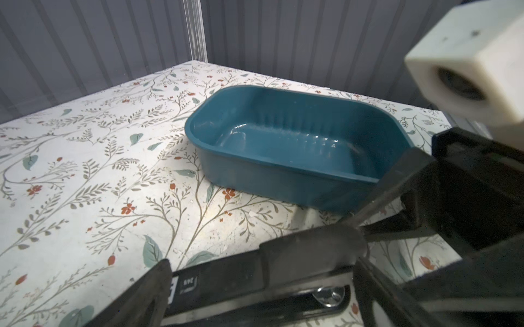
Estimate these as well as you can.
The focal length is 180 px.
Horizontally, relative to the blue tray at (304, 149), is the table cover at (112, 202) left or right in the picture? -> left
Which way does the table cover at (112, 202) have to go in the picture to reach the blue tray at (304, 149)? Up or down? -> up
